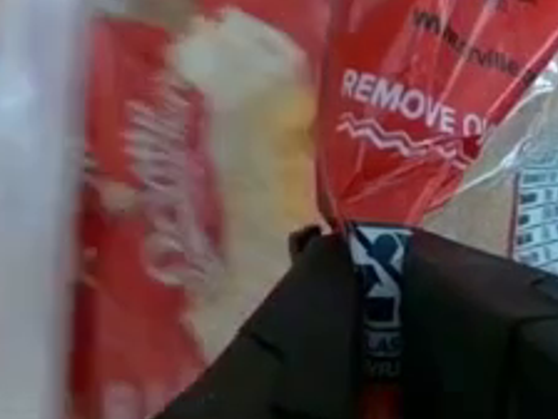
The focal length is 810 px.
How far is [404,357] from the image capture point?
0.271 ft

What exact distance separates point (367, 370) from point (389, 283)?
10 mm

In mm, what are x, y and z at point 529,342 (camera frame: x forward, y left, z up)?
(67, -20, -11)

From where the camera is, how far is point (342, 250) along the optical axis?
96mm

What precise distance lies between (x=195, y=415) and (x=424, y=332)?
0.023 m

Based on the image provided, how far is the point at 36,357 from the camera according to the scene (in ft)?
0.870

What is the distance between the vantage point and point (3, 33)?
0.858ft

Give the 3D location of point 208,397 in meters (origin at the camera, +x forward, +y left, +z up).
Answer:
(0.064, 0.005, -0.014)

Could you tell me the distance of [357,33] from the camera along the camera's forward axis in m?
0.103

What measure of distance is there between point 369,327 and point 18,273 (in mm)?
194

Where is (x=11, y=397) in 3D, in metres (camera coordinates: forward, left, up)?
(0.261, 0.084, -0.059)

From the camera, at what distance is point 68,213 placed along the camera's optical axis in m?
0.270

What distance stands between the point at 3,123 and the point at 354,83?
0.183 m

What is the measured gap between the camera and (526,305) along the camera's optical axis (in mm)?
72

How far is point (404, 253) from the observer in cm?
9.3

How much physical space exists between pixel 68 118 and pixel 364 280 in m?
0.202

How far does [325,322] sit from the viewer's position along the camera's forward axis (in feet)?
0.250
